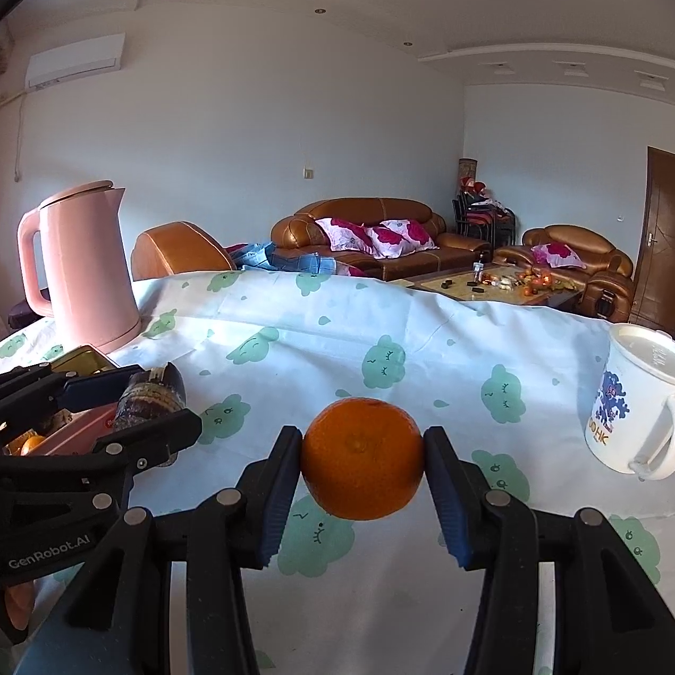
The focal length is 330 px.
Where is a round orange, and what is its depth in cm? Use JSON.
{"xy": [361, 453], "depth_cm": 10.2}
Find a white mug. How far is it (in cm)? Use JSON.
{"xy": [638, 395], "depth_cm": 16.3}
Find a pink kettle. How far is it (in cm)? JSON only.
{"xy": [92, 306], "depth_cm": 31.4}
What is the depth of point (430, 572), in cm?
13.9
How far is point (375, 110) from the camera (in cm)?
276.6
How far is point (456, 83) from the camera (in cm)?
326.8
